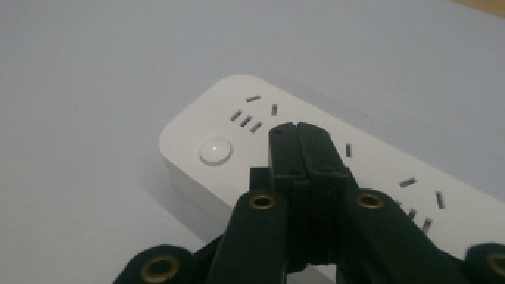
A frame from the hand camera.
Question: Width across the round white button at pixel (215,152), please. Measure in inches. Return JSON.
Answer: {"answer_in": 0.6}

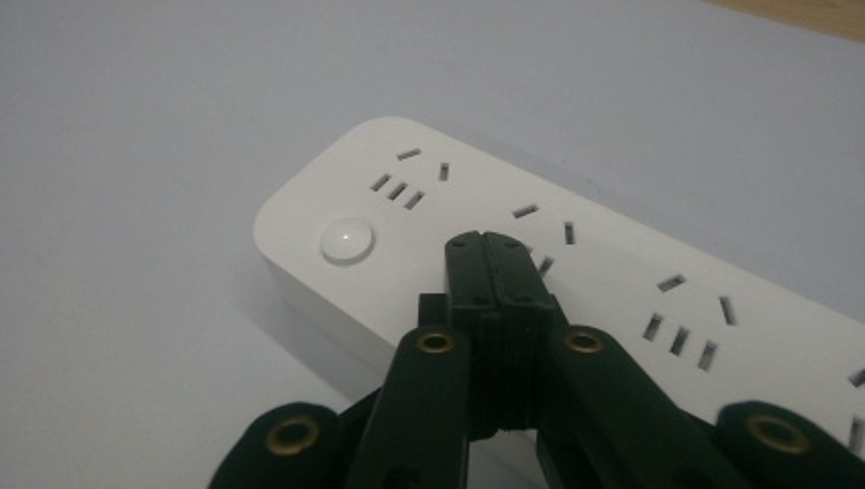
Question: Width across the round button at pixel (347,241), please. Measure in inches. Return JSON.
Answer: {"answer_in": 0.6}

